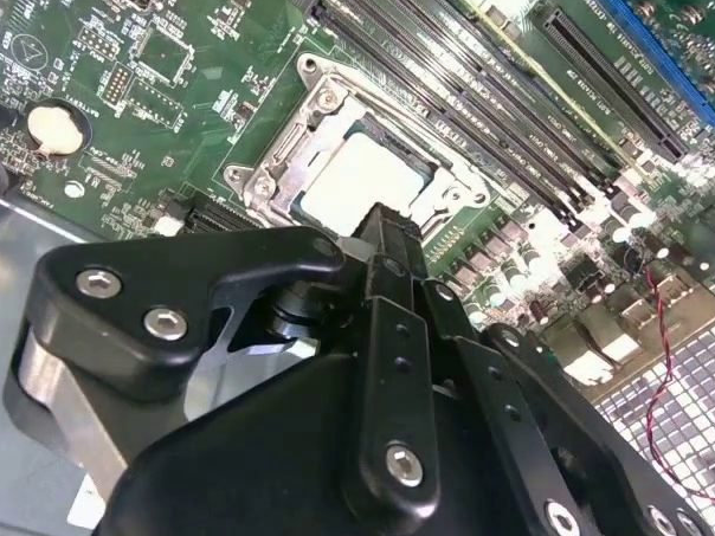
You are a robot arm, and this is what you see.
- the surface at 462,69 z-depth: 181 millimetres.
- the surface at 59,361 z-depth: 70 millimetres.
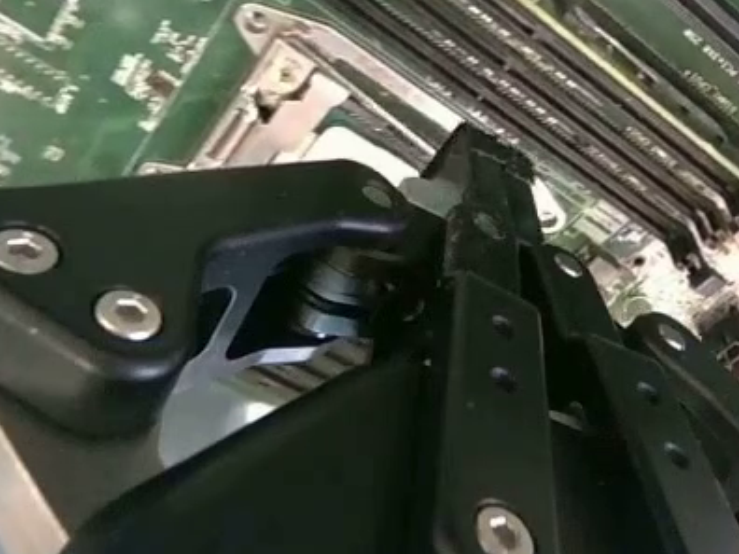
- the surface at 618,383 z-depth: 95 millimetres.
- the surface at 394,387 z-depth: 88 millimetres.
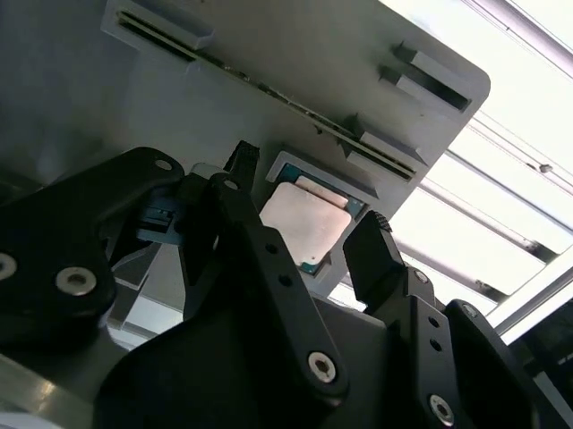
- the surface at 503,314 z-depth: 242 millimetres.
- the surface at 228,234 z-depth: 95 millimetres.
